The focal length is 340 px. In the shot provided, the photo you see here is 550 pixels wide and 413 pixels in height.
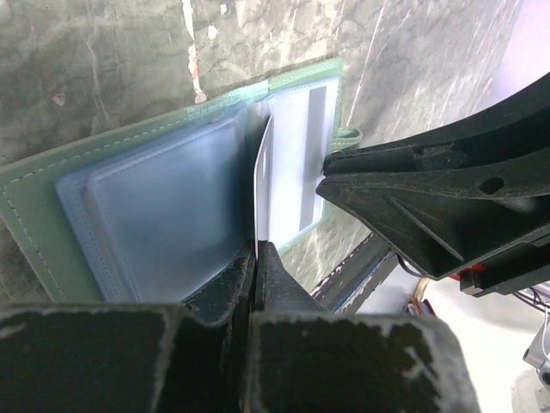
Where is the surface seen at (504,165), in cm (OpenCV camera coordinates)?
(9.1, -1.7, 13.2)

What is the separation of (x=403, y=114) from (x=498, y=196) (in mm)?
172

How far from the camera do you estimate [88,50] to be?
87 millimetres

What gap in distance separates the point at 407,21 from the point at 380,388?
9.91 inches

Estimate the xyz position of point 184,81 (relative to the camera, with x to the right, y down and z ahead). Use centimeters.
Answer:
(-3.0, -4.3, 11.2)

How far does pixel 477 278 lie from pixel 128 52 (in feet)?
0.59

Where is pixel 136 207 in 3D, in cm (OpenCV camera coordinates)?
(-4.2, 0.0, 10.3)

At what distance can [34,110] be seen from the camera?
3.28 inches

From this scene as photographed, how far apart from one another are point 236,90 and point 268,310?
0.285 feet

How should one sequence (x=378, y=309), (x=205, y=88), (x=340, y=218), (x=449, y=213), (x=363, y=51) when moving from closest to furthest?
1. (x=205, y=88)
2. (x=449, y=213)
3. (x=363, y=51)
4. (x=340, y=218)
5. (x=378, y=309)

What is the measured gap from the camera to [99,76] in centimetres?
9.2

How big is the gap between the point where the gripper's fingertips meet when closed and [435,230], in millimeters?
80

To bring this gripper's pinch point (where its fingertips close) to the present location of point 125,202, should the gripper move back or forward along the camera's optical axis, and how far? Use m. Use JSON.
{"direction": "back", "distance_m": 0.050}

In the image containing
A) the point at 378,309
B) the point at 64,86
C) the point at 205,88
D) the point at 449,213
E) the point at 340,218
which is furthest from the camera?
the point at 378,309

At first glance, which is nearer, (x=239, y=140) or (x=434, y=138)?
(x=239, y=140)

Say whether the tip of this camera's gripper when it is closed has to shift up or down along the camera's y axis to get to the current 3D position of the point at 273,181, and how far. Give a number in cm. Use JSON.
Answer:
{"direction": "up", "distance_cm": 3.2}

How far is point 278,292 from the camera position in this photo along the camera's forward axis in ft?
0.30

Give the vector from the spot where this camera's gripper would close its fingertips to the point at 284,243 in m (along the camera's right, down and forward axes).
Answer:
(0.004, 0.002, 0.047)

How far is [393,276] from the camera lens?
49.2cm

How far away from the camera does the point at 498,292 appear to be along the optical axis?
0.17m

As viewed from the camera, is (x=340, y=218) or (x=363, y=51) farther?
(x=340, y=218)

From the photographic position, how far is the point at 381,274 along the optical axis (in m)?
0.42

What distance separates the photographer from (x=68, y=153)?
0.294 ft

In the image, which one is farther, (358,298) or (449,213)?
(358,298)

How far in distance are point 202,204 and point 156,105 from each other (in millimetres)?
38

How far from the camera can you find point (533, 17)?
1.741 ft

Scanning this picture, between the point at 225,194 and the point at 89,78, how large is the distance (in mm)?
60
